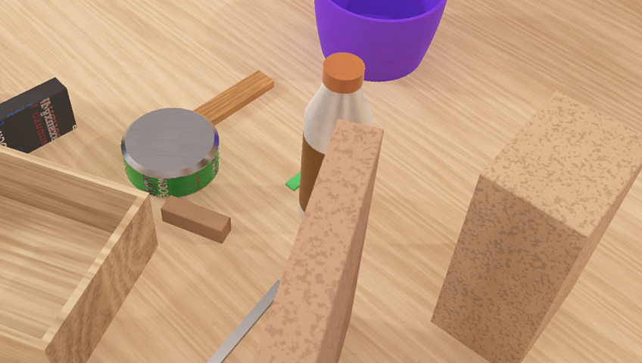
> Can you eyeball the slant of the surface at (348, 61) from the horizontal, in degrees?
0
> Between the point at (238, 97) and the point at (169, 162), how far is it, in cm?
12.4
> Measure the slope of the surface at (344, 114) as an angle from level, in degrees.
68
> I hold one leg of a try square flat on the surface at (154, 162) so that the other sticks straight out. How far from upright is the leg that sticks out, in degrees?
0
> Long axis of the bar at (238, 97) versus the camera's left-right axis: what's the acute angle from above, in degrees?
47
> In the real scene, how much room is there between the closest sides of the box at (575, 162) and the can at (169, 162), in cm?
22.7
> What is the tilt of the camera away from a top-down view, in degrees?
41
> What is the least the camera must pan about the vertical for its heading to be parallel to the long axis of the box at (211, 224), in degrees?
72
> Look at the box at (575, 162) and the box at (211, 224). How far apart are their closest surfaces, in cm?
18.2
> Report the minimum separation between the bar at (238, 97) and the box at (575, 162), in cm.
27.0
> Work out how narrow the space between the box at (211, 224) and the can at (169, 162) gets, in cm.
0.7
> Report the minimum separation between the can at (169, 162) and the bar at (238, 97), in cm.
1.1
